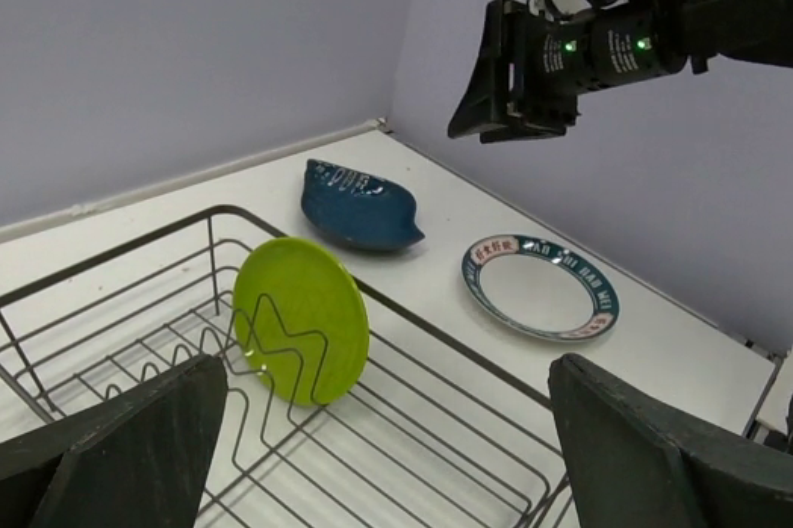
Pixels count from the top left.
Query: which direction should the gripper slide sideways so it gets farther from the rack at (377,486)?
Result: right
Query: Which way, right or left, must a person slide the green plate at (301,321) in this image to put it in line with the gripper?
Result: right
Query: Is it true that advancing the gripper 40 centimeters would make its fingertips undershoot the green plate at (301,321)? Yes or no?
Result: no
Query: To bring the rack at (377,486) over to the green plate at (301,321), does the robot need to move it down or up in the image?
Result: up
